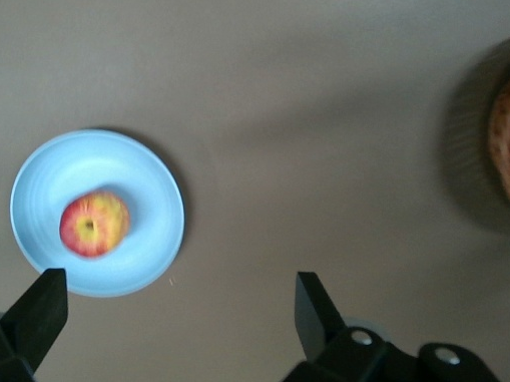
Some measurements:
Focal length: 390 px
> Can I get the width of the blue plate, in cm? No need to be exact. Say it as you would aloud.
Twenty centimetres.
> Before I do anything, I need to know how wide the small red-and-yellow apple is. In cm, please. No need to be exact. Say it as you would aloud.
Seven centimetres.
